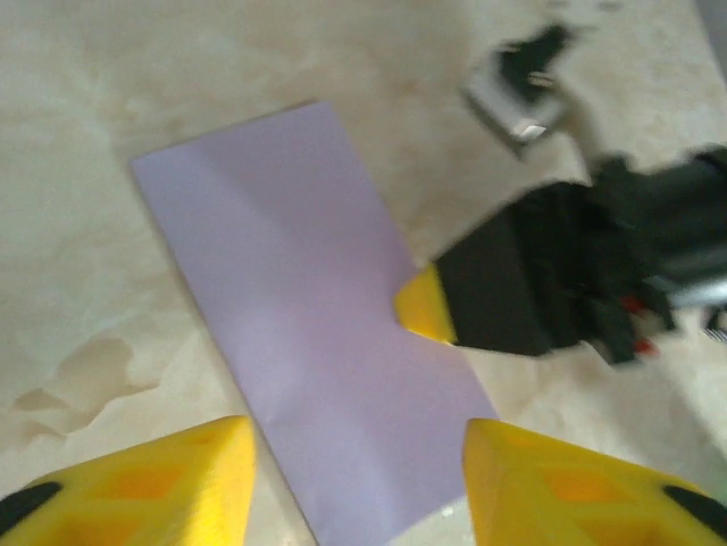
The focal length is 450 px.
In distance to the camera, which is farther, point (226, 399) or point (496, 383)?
point (496, 383)

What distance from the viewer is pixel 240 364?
0.19m

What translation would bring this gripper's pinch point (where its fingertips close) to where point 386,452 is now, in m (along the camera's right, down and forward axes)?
(0.014, 0.050, 0.122)

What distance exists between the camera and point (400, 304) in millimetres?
209

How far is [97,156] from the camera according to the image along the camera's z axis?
0.18m

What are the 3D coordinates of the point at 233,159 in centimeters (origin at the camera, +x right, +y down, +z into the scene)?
(-5.6, -5.3, 20.4)

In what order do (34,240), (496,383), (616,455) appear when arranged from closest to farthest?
(34,240), (496,383), (616,455)

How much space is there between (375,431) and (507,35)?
0.27 m

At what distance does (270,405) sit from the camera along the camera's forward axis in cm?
19.4

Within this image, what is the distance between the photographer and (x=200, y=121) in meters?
0.20

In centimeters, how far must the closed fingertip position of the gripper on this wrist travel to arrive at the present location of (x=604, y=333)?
9.7

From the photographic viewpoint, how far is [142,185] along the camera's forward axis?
0.18 metres

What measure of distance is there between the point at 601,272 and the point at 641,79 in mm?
326

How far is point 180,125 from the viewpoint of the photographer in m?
0.20

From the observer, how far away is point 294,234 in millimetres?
212

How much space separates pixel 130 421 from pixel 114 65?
146 mm

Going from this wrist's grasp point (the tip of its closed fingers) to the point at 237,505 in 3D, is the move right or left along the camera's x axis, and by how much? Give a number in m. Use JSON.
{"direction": "left", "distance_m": 0.022}

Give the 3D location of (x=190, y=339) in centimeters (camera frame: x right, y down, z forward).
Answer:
(-6.8, 2.6, 18.4)

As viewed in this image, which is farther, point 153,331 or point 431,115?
point 431,115

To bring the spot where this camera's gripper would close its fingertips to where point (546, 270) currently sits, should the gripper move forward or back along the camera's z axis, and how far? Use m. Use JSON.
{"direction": "forward", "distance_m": 0.073}

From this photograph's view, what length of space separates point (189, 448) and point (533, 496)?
0.179ft

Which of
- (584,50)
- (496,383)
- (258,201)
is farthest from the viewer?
(584,50)

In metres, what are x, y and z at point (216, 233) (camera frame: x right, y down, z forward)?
(-0.061, -0.019, 0.195)

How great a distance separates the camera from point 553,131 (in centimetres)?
18.5

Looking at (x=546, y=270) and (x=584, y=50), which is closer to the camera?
(x=546, y=270)

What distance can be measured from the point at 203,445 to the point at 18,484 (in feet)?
0.41
